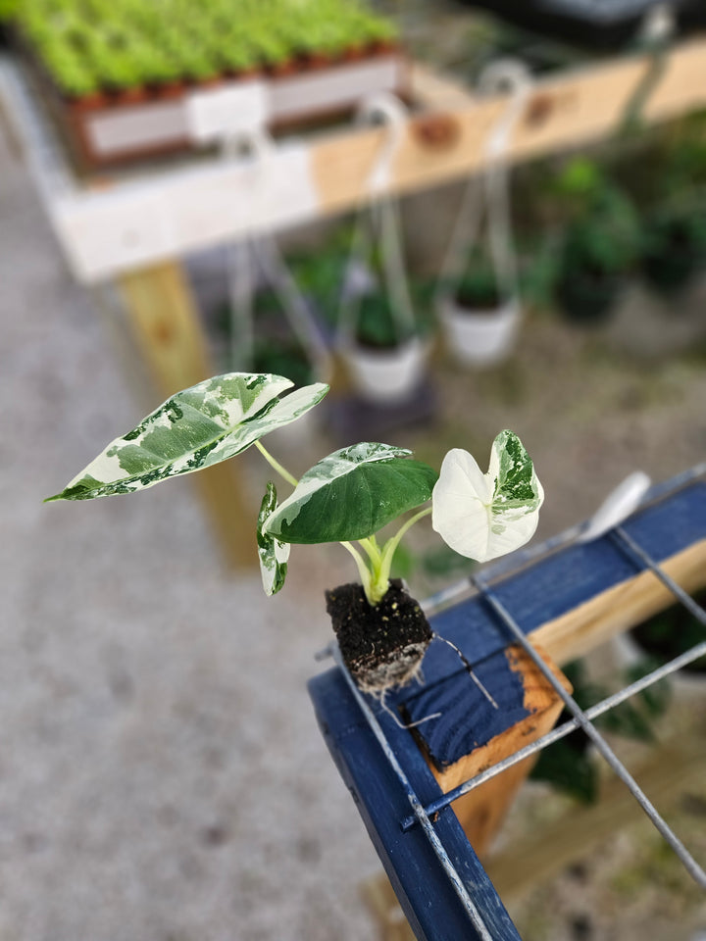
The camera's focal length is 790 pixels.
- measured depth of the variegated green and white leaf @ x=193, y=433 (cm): 30.5
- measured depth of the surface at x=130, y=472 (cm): 29.4
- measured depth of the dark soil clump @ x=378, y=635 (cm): 32.8
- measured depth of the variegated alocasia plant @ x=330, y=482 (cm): 28.5
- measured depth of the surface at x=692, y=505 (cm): 39.4
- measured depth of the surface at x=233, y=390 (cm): 30.6
